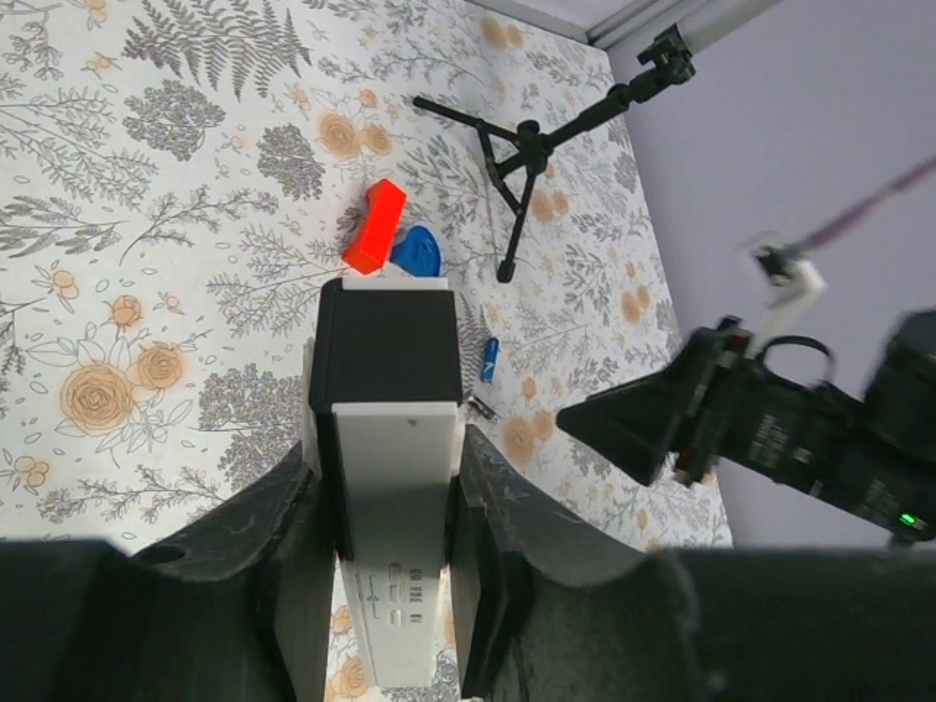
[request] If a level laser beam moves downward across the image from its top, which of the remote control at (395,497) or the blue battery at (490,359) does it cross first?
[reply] the blue battery
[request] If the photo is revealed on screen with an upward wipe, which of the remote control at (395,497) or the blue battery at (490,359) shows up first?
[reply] the remote control
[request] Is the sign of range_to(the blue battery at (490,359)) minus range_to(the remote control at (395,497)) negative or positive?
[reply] positive
